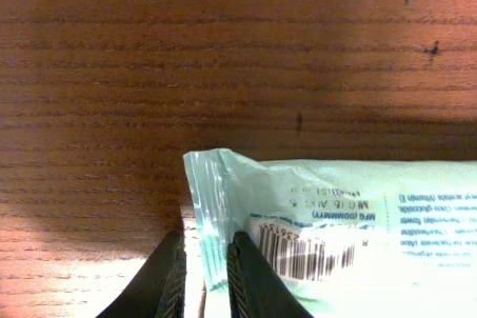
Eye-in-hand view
how far to the barcode at column 318, row 253 from the fingertips
Answer: roughly 3.2 cm
